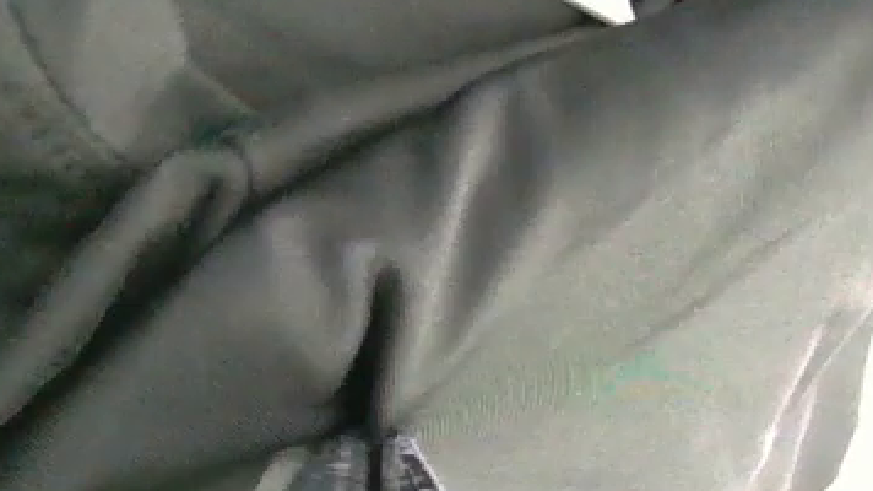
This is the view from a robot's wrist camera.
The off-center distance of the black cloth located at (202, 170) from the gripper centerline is 22 mm left.
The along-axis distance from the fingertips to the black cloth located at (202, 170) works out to 14 mm.
